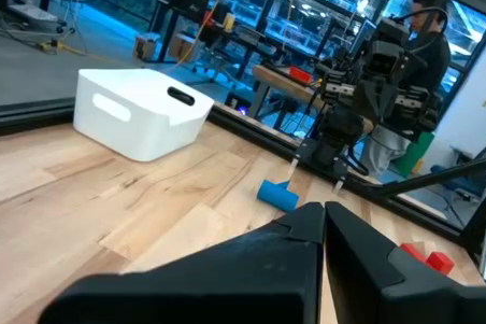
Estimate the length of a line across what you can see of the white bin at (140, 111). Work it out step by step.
Physical size ≈ 19.2 cm
Edge pixels: (79, 82), (194, 140)
Apparent size = √((194 - 79)² + (140 - 82)²) = 129 px
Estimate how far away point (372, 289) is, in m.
0.061
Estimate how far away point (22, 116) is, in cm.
42.5
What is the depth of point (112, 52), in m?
3.687
